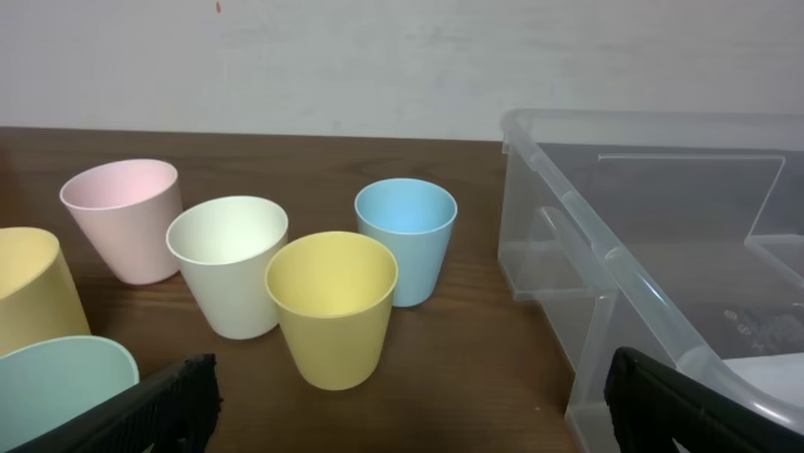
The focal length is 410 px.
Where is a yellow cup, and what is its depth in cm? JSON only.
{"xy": [331, 274], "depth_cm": 28.0}
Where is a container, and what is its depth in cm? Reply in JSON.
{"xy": [651, 227], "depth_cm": 41.1}
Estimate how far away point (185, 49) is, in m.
0.53
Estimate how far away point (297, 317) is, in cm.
21.6
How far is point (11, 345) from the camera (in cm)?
21.6
